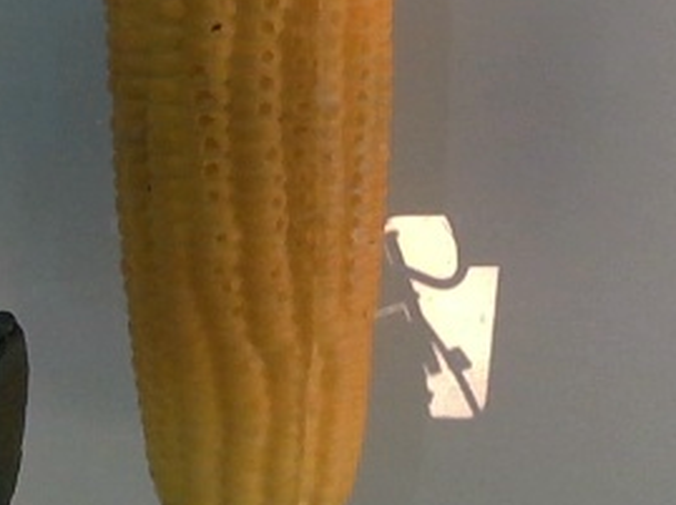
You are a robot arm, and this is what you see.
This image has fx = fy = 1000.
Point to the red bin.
There isn't a red bin in this view.
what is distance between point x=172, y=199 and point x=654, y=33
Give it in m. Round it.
around 0.11 meters
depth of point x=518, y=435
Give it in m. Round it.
around 0.23 meters
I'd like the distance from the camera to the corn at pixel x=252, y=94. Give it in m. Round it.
around 0.15 meters
